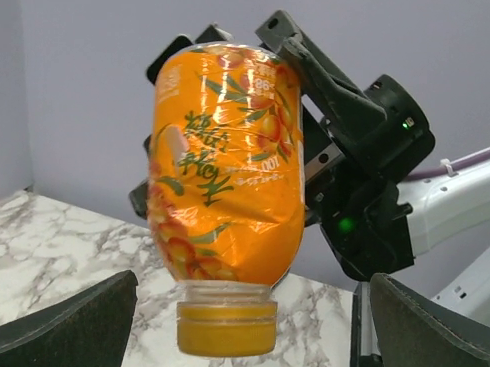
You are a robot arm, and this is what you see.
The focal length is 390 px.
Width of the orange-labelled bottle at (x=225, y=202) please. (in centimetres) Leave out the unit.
6.1
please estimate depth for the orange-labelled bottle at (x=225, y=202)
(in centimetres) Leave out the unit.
14.2
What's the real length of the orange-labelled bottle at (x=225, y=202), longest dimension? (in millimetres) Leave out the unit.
116
